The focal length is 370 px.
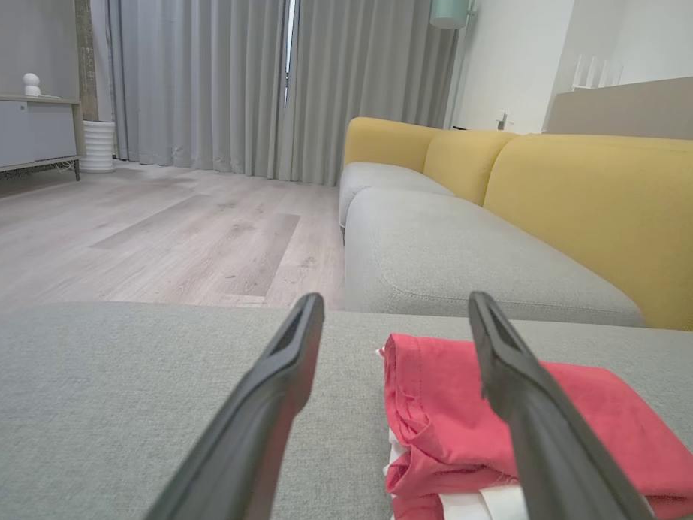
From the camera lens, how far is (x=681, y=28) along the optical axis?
1241 mm

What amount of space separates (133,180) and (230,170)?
101.1 centimetres

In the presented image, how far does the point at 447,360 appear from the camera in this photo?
23.5 centimetres

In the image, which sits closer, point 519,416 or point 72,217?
point 519,416

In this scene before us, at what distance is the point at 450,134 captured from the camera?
229.8 cm

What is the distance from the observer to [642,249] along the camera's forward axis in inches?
28.30

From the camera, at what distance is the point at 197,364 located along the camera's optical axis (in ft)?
1.024

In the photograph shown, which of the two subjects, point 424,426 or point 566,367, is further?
point 566,367

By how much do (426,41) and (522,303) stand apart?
3434 mm

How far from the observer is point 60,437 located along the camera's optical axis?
0.768 ft

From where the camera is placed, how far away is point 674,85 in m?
0.999

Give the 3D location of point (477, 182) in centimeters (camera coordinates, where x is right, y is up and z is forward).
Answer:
(61.6, 37.0, 168.6)

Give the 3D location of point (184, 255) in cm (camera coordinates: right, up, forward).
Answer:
(-63.9, 1.5, 154.3)

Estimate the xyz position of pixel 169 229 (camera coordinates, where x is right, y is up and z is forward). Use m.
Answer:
(-0.827, 0.142, 1.835)

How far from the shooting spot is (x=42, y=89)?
2588 mm

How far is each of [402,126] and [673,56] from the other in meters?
1.717

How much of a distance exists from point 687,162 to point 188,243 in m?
1.721

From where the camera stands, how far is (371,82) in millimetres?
3424

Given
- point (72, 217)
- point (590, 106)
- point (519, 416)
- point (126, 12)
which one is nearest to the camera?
point (519, 416)

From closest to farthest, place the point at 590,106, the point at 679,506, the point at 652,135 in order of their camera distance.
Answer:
the point at 679,506 → the point at 652,135 → the point at 590,106

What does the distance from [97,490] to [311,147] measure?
3606 mm

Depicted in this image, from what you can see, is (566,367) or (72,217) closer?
(566,367)

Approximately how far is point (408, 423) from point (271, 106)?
12.019 feet
